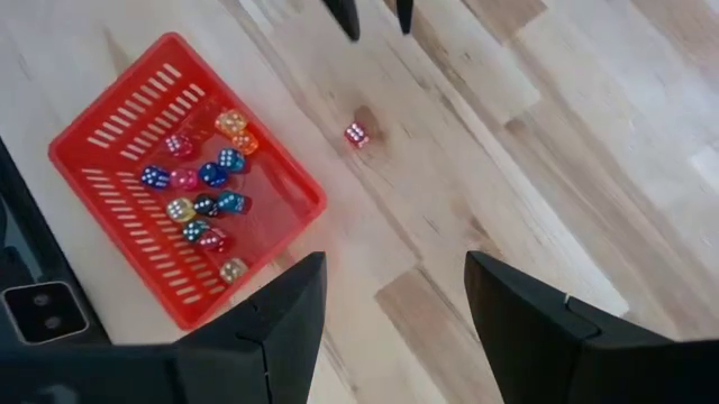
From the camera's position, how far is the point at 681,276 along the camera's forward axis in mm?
230

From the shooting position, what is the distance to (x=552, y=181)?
246 mm

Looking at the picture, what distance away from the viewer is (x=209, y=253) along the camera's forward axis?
263 millimetres

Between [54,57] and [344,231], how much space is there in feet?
0.948

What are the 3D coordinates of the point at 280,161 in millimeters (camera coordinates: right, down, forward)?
(-63, -29, 265)

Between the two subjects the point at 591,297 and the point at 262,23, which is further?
the point at 262,23

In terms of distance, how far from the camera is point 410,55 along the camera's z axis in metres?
0.268

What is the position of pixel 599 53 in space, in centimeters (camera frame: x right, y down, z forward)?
(16.2, -10.3, 25.2)

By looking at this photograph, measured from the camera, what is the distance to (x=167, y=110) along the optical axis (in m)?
0.264

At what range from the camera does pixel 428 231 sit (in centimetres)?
25.3

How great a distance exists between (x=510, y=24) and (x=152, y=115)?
265 millimetres

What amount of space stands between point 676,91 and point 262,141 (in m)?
0.286

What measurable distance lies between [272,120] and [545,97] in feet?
0.647

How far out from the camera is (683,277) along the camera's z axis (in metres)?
0.230

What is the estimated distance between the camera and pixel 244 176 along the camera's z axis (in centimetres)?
26.9

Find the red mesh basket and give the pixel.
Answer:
(114, 125)

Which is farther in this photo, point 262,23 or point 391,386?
point 262,23
